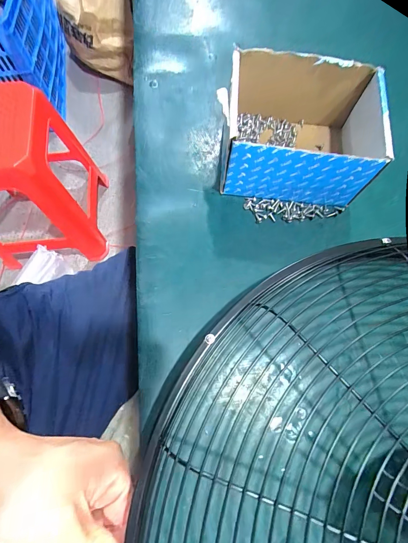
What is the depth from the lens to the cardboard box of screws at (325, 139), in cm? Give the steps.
Edge pixels: (222, 134), (392, 135)
Physical size across the line of sight ~ 16.0 cm
Size in the image = sqrt((392 - 222)**2 + (135 - 134)**2) = 170 px
Focal length ~ 290 px
Distance from the camera = focal length * physical size / size in the image = 290 * 16.0 / 170 = 27.3 cm
